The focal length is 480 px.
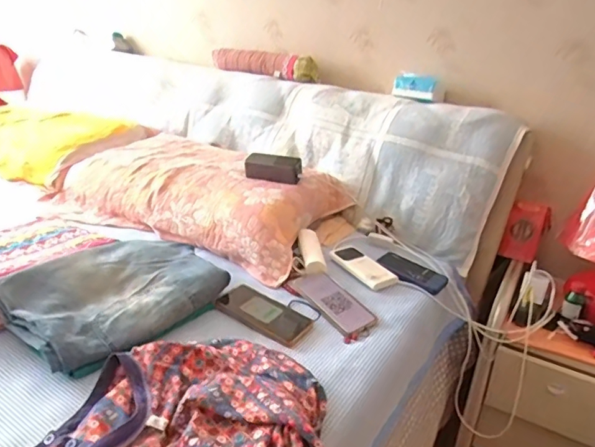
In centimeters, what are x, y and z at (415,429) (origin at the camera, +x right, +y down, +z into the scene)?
(23.2, 40.8, 94.2)

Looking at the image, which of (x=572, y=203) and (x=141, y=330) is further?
(x=572, y=203)

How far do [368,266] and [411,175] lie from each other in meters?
0.307

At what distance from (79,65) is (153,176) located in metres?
1.122

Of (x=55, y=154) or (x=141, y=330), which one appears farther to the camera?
(x=55, y=154)

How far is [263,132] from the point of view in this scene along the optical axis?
1.367 metres

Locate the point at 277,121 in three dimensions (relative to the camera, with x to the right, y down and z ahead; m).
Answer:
(-0.056, -0.287, 1.344)

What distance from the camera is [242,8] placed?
1.573 meters

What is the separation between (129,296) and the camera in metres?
0.788

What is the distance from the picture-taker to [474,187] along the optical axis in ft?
3.557

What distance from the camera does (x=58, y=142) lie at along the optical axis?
1348mm

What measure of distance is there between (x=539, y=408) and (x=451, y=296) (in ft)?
0.957

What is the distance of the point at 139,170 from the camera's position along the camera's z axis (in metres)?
1.164

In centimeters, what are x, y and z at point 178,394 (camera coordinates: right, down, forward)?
(-16.0, 22.8, 63.6)

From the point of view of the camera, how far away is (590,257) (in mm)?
974

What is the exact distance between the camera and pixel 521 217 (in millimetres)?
1219

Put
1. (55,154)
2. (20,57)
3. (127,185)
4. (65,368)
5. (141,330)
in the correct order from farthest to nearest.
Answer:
(20,57)
(55,154)
(127,185)
(141,330)
(65,368)

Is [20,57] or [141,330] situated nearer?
[141,330]

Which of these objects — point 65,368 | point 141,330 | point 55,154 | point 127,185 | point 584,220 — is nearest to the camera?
point 65,368

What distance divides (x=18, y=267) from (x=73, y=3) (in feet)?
5.626

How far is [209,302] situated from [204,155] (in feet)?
1.797

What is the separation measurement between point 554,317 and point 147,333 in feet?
2.711

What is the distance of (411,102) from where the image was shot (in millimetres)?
1236
